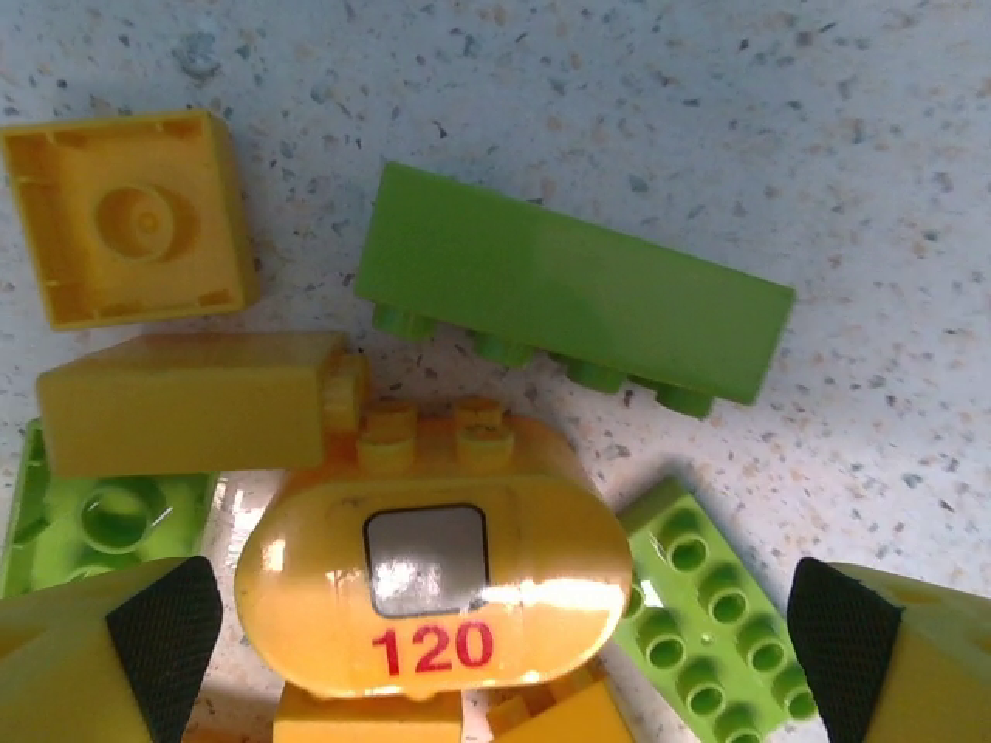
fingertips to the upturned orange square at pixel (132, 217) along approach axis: 3.0 centimeters.
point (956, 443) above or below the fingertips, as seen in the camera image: Above.
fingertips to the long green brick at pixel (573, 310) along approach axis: 1.5 centimeters.
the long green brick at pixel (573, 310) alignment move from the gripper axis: 1.0 centimeters right; 4.1 centimeters up.
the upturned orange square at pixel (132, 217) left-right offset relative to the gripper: 6.1 centimeters left.
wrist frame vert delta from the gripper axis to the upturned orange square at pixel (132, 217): 5.1 centimeters up.
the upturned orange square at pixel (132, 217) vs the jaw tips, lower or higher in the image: Higher.
